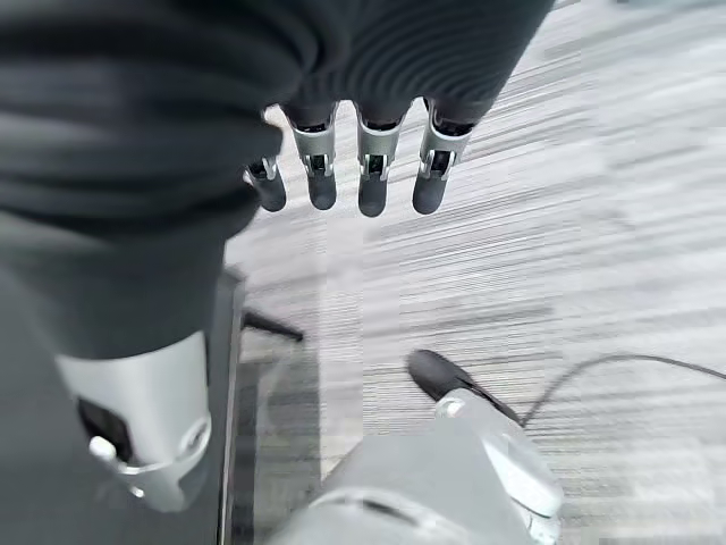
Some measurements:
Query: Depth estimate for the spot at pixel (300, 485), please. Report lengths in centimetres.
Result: I'd estimate 69.1 cm.
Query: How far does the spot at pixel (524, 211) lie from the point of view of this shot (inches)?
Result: Roughly 26.7 in.
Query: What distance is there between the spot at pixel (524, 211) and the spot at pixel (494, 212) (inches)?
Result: Around 2.1 in, point to point.
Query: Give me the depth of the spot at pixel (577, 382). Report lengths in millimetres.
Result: Close to 562 mm.
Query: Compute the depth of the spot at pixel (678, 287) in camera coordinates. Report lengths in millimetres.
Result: Roughly 550 mm.
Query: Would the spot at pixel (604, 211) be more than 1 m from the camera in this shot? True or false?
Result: False.
